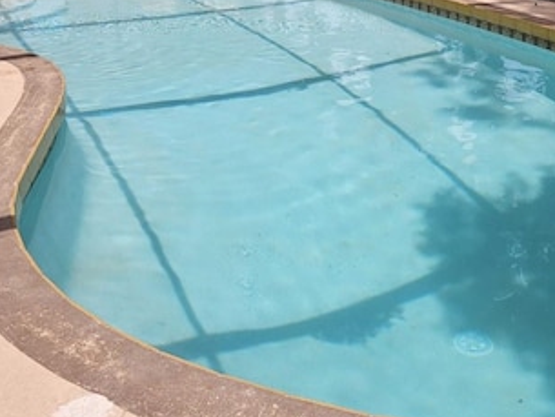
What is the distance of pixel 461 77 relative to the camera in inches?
212

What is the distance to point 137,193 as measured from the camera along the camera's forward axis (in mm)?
3708

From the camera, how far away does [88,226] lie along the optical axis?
11.3 feet

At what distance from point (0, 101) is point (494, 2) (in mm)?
4587

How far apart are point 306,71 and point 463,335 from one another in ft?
10.4

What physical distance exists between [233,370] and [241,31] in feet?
15.0

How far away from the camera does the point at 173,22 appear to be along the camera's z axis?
6984 mm

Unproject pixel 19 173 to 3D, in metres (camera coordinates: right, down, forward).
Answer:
(-1.05, -0.15, 2.95)

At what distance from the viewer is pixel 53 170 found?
370 cm

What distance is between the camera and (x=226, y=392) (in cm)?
179

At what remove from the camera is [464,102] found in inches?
193

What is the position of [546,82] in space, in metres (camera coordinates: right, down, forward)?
(2.05, -0.96, 5.18)

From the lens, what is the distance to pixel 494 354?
2.59 meters

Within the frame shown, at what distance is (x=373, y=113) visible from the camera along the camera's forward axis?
464 centimetres

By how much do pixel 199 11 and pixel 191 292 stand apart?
5.04 metres

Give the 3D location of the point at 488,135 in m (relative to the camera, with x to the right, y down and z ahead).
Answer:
(1.35, -0.47, 4.39)
